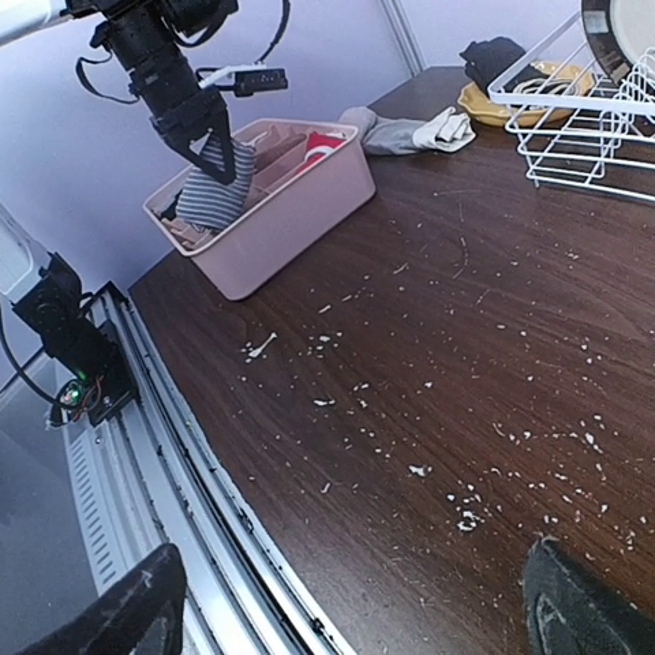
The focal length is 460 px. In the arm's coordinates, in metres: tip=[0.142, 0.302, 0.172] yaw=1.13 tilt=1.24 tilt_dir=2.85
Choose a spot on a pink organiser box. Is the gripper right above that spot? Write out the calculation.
Pink organiser box: at (306, 204)
Going straight down, the gripper lands at: (477, 637)
Offset right in the picture ≈ -0.096 m
Offset up in the picture ≈ 0.405 m
Picture right, in the arm's axes = (cos(yaw), sin(yaw)) = (cos(1.13), sin(1.13)) = (0.427, 0.904)
Picture up, in the arm's axes = (-sin(yaw), cos(yaw)) = (-0.904, 0.427)
Move = offset right × picture right + offset up × picture up = -0.096 × (0.427, 0.904) + 0.405 × (-0.904, 0.427) = (-0.407, 0.086) m
Target = tip + move = (0.142, 0.302) + (-0.407, 0.086) = (-0.265, 0.388) m
Distance to move = √((-0.407)² + 0.086²) = 0.416 m
Lined up (within 0.02 m)? 0.416 ≥ 0.02, so no
